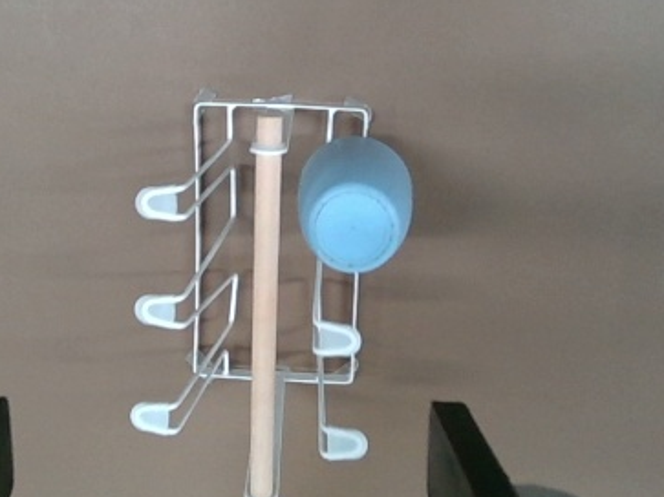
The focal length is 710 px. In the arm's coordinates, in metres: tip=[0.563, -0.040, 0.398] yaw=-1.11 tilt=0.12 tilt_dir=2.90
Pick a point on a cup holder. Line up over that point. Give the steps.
Cup holder: pixel (262, 333)
Spot straight below the gripper: (275, 218)
Error right in the picture ≈ -0.008 m
Error up in the picture ≈ -0.068 m
Picture right, in the arm's axes = (cos(yaw), sin(yaw)) = (cos(-1.11), sin(-1.11)) = (0.445, -0.896)
Picture up, in the arm's axes = (-sin(yaw), cos(yaw)) = (0.896, 0.445)
Move = error right × picture right + error up × picture up = -0.008 × (0.445, -0.896) + (-0.068) × (0.896, 0.445) = (-0.064, -0.023) m
Goal = tip + move = (0.563, -0.040) + (-0.064, -0.023) = (0.499, -0.063) m
Length of the move = √((-0.064)² + (-0.023)²) = 0.068 m
Lined up to begin with (within 0.02 m)? 0.068 ≥ 0.02, so no
